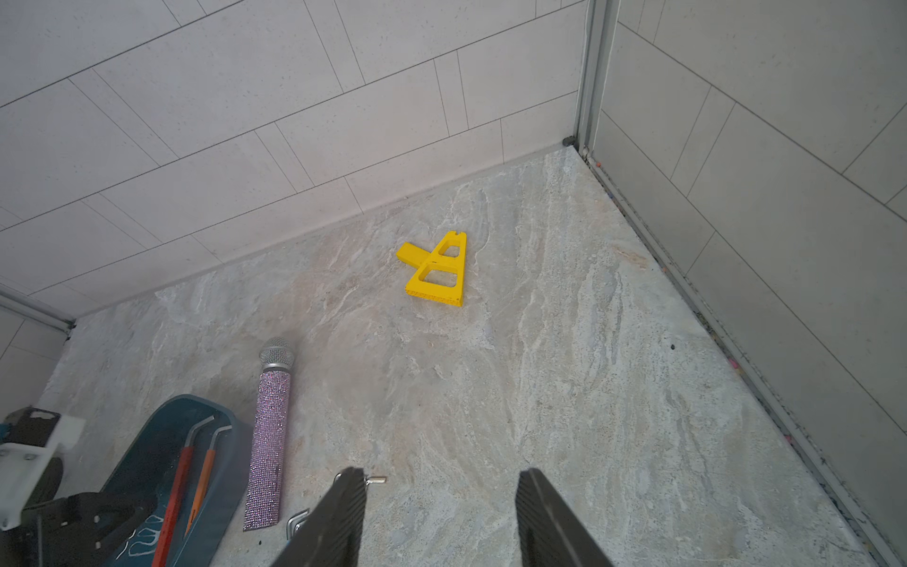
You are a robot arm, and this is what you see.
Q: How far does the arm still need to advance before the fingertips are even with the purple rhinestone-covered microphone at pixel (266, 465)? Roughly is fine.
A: 21 cm.
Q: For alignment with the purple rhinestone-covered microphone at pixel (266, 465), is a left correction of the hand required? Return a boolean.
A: True
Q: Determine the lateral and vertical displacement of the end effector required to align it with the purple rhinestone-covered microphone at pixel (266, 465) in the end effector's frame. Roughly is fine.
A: Left: 23 cm; down: 28 cm.
